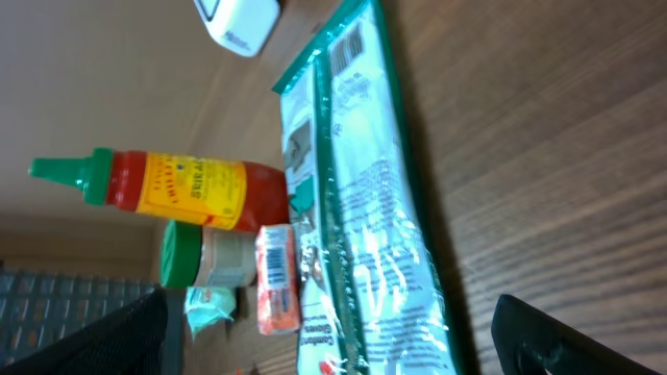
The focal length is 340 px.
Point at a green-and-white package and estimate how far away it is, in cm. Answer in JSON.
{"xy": [376, 329], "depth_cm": 17.5}
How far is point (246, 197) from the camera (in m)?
0.265
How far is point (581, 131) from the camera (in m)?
0.125
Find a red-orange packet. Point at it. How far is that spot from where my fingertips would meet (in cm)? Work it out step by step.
Where the fingertips would meet: pixel (329, 310), depth ≈ 9.5 cm
Red-orange packet: pixel (278, 310), depth ≈ 22.4 cm
Ahead = object depth − fingertip depth = 22.4 − 9.5 = 12.9 cm
Right of the fingertips ≈ -3.4 cm
Down from the fingertips ≈ 4.8 cm
Distance = √(ahead² + right² + down²) = √(12.9² + (-3.4)² + 4.8²) = 14.2 cm
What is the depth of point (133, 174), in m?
0.230
